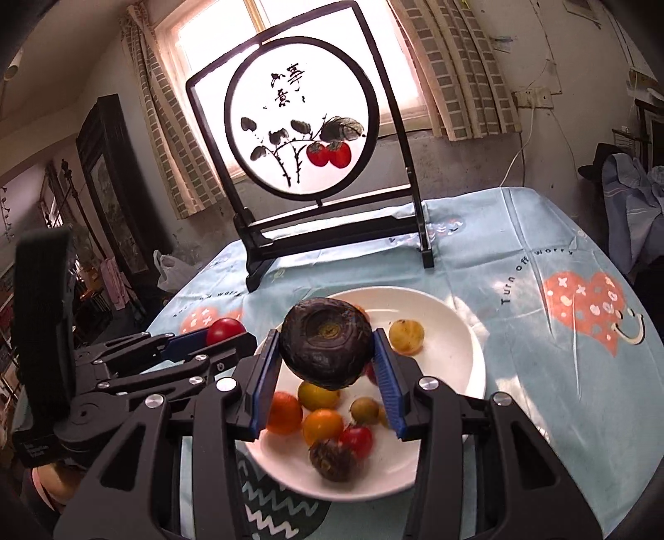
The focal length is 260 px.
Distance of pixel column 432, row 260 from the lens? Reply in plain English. Pixel column 432, row 260 sits about 383 mm away.
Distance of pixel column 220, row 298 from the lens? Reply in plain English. Pixel column 220, row 298 sits about 499 mm away.
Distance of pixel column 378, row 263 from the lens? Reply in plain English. Pixel column 378, row 263 sits about 430 mm away.
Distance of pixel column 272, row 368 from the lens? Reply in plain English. Pixel column 272, row 368 sits about 98 mm away.
